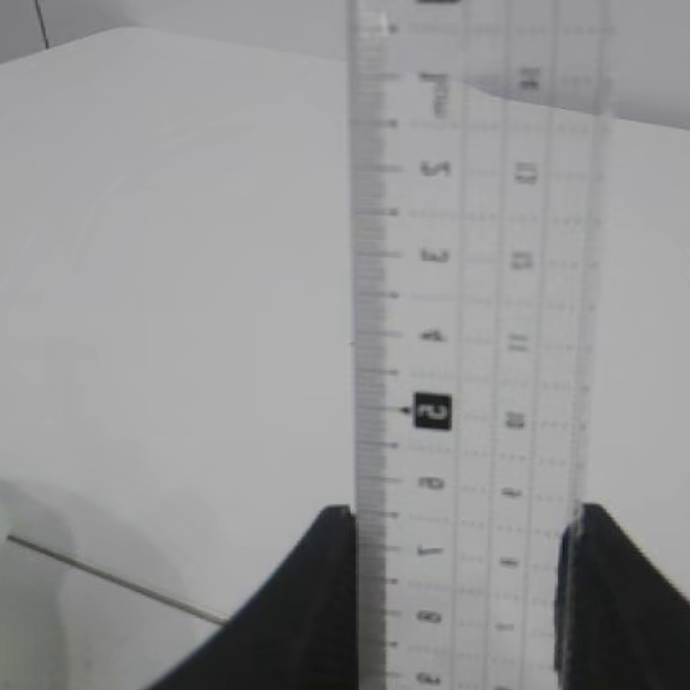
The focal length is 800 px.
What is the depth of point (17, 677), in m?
0.26
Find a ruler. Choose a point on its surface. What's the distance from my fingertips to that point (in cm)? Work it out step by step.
Where the fingertips would meet: pixel (457, 527), depth ≈ 12.1 cm
Ruler: pixel (478, 180), depth ≈ 10.1 cm
Ahead = object depth - fingertip depth = 10.1 - 12.1 = -2.0 cm
Right of the fingertips ≈ 0.3 cm
Down from the fingertips ≈ -4.8 cm
Distance = sqrt(ahead^2 + right^2 + down^2) = sqrt((-2.0)^2 + 0.3^2 + (-4.8)^2) = 5.2 cm
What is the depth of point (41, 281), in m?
0.46
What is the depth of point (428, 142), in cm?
10.1
